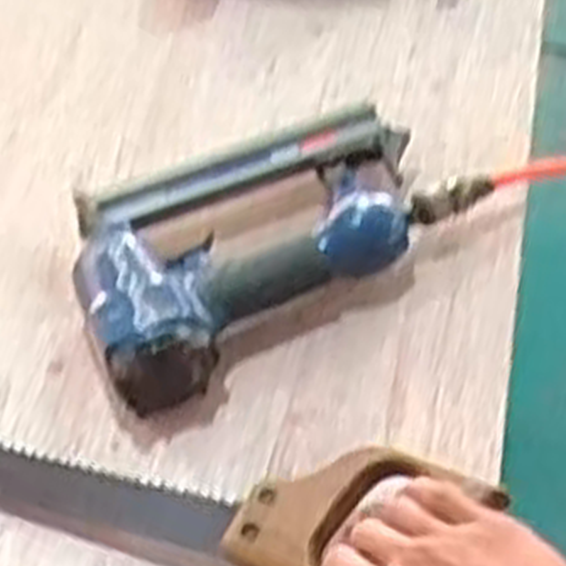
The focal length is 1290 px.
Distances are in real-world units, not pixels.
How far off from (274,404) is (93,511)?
11.6cm

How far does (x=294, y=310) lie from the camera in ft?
2.551

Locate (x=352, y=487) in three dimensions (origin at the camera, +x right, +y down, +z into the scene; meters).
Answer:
(0.035, 0.102, 0.640)

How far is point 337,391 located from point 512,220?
0.169 meters

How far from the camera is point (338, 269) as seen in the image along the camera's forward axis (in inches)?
29.60

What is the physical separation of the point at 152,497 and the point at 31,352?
14.5cm

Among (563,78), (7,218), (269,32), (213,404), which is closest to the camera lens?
(213,404)

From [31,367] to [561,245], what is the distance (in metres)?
1.080

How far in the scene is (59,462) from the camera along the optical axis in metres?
0.698

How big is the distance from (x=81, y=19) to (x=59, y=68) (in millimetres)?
59

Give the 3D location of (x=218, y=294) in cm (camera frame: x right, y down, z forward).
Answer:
(-3.7, 0.7, 73.8)

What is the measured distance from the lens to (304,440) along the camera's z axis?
0.699m

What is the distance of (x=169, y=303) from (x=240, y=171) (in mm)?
121

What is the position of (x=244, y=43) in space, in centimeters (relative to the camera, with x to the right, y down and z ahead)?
(-2.8, -17.3, 94.4)

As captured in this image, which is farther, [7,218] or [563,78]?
[563,78]

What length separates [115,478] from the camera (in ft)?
2.245

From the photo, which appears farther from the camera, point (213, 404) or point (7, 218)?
point (7, 218)

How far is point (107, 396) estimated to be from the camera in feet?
2.415

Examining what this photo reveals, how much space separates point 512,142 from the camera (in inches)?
32.68

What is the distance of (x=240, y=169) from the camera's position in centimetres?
79.6

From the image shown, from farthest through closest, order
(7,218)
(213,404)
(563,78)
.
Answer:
(563,78) > (7,218) > (213,404)

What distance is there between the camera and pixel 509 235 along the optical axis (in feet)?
2.595
